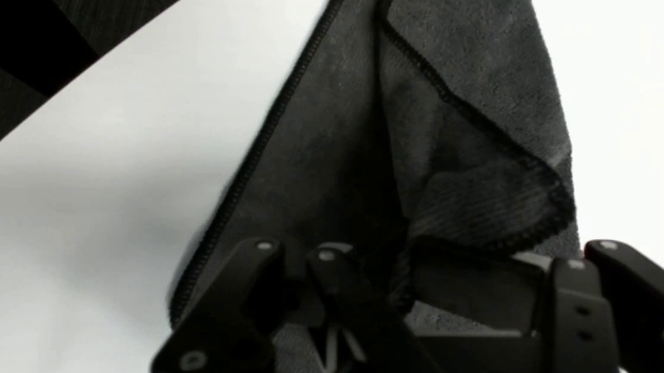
Q1. What is the depth value of the towel @ (x=470, y=46)?
1. 438 mm
2. 217 mm
3. 107 mm
A1. 2

Q2. the depth at pixel (x=468, y=75)?
1. 373 mm
2. 215 mm
A2. 2

Q3. Estimate the camera's range to pixel (x=181, y=335).
1. 92 mm
2. 56 mm
A3. 1

Q4. Pixel (x=470, y=74) is less than 300 mm from camera, true?
1. Yes
2. No
A4. 1

Q5. When you look at this picture and think about how far things are from the camera, which would you say is nearer, pixel (x=487, y=259) or pixel (x=240, y=189)?
1. pixel (x=487, y=259)
2. pixel (x=240, y=189)
A5. 1

